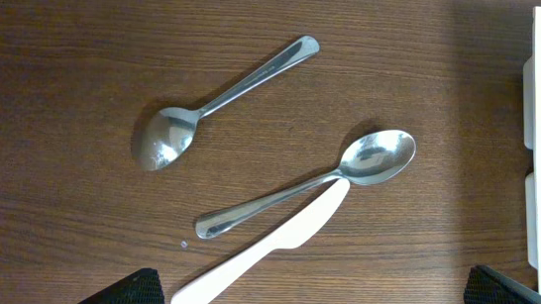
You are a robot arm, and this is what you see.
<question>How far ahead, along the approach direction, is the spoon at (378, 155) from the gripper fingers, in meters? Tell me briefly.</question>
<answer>About 0.185 meters along the axis.</answer>
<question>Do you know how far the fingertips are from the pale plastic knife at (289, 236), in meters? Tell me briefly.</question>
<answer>roughly 0.177 meters</answer>
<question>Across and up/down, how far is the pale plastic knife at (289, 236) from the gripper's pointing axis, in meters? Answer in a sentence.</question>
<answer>It's 0.022 meters left and 0.095 meters down.</answer>
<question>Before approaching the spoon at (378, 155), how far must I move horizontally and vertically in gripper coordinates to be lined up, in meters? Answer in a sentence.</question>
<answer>Move the gripper 0.054 meters right and 0.038 meters down.</answer>
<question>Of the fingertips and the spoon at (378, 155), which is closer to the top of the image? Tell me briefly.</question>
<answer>The spoon at (378, 155) is nearer the top of the image than the fingertips.</answer>
